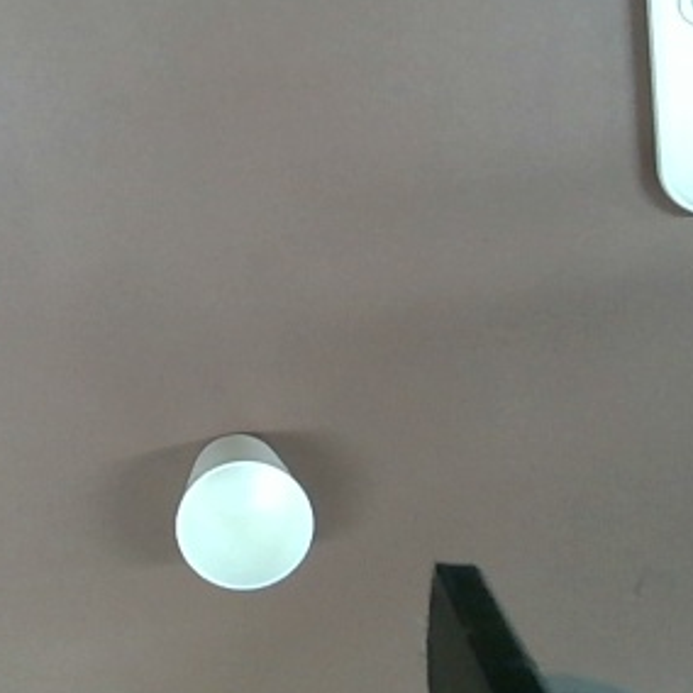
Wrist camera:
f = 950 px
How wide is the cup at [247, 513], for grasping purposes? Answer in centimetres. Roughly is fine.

About 8 cm.

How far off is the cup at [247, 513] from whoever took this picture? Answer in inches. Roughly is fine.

Roughly 20 in.

